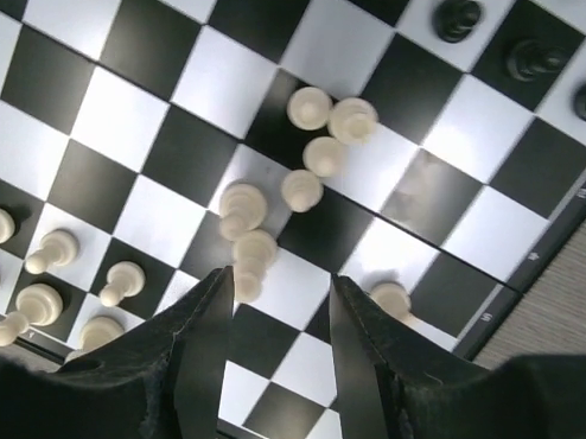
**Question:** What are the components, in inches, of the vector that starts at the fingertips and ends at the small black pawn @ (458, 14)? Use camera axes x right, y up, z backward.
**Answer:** 2.3, 3.5, 0.0

